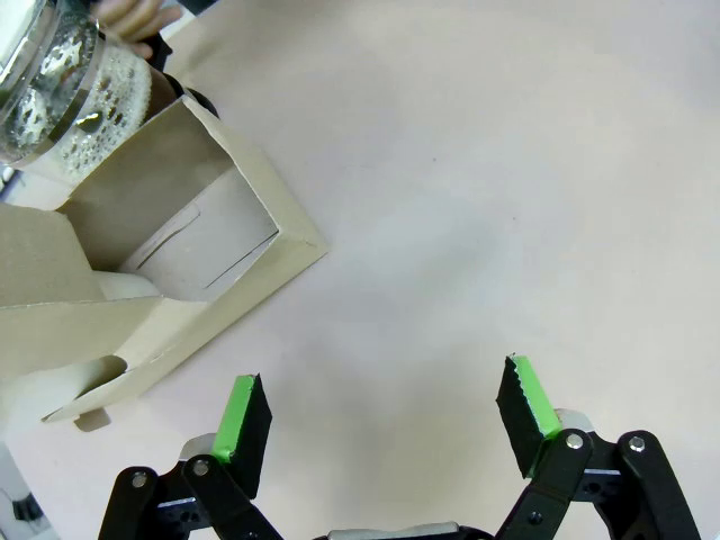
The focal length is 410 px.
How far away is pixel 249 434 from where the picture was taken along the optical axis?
0.361ft

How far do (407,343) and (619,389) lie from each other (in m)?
0.143

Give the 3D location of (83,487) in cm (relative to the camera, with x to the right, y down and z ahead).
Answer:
(-24.1, 18.5, 26.3)

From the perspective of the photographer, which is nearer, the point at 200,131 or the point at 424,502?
the point at 200,131

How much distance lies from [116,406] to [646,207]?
1.323 feet

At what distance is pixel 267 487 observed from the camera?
0.243 meters

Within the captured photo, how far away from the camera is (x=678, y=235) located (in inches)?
8.50

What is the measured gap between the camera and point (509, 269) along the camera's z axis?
9.12 inches

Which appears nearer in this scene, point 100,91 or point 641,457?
point 641,457

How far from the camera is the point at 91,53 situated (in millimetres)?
137

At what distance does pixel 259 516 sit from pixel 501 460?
196 mm

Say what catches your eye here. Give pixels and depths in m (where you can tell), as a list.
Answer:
- carrier (113, 329)
- drink (108, 83): 0.152 m

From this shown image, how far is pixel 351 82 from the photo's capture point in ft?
0.827

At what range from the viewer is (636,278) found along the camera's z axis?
0.720 ft

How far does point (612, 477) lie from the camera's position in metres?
0.079

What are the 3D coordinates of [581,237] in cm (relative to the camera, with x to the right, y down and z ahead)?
(13.7, -2.4, 22.6)

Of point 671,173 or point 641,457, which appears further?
point 671,173

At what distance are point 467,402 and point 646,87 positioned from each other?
0.259 meters
